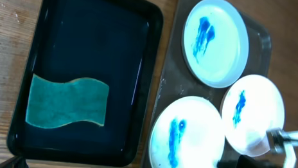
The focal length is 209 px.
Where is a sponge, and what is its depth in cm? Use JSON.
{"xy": [68, 102], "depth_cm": 29.7}
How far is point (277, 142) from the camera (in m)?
0.36
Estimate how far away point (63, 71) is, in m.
0.32
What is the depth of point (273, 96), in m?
0.53
